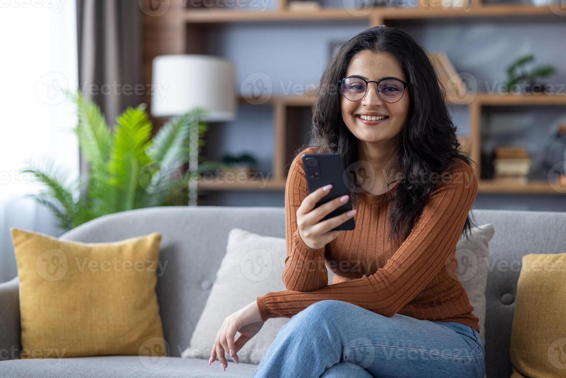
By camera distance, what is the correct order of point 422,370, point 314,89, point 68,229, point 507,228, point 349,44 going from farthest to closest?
1. point 314,89
2. point 68,229
3. point 507,228
4. point 349,44
5. point 422,370

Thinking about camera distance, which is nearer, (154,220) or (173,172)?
(154,220)

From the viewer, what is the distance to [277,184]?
11.2 ft

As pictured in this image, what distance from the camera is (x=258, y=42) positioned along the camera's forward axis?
3.73 meters

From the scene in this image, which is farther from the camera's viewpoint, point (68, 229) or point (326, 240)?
point (68, 229)

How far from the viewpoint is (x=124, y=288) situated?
1785 millimetres

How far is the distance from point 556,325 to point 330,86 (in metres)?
0.82

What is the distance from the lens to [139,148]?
280cm

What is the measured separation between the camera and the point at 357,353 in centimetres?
112

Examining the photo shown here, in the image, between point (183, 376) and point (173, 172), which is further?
point (173, 172)

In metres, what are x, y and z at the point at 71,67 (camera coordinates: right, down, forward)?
(-1.11, -0.64, 3.11)

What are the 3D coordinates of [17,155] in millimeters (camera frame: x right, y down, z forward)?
(-1209, -152, 2701)

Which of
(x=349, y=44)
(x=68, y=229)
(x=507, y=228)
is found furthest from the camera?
(x=68, y=229)

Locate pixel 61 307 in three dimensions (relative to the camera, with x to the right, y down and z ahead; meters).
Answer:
(-0.64, 0.35, 1.72)

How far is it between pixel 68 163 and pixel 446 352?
94.8 inches

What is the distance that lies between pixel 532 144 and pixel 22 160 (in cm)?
273

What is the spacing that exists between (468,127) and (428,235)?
2364 mm

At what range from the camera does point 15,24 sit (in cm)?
272

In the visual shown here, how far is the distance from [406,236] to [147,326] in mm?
871

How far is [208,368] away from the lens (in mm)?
1555

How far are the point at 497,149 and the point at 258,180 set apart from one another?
137 centimetres

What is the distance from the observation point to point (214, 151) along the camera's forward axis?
148 inches

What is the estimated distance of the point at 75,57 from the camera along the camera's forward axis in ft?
10.3
